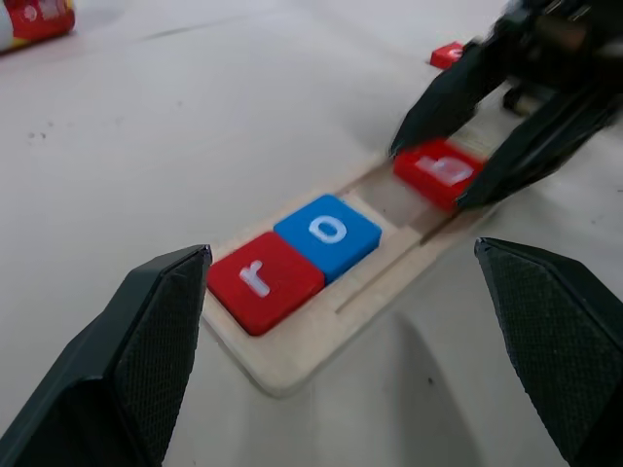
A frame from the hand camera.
What's the red block near x=265, y=279's width?
(A) 0.014 meters (B) 0.031 meters
B

